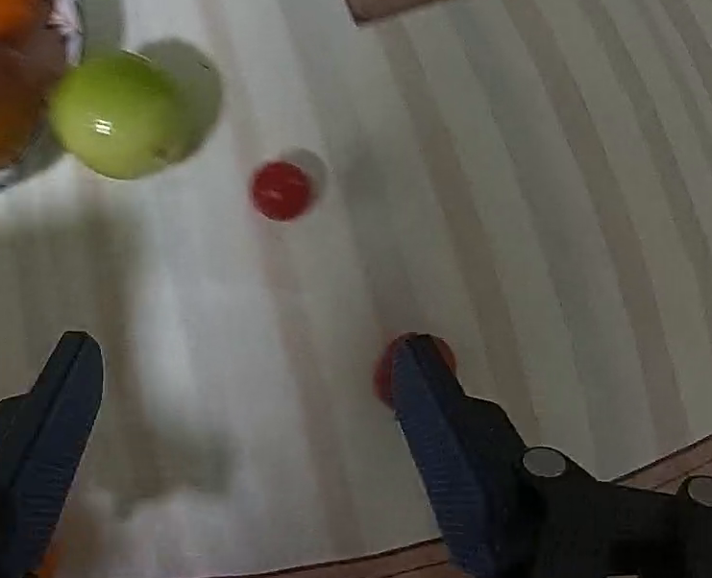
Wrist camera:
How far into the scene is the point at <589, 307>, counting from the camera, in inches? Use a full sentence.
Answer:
Looking through the camera, the point at <589, 307> is about 9.3in away.
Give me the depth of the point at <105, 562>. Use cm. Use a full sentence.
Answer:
Along the camera's viewing axis, the point at <105, 562> is 24.5cm out.
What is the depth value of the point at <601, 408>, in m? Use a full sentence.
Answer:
The range from the camera to the point at <601, 408> is 0.233m.
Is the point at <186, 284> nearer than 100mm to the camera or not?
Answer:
No
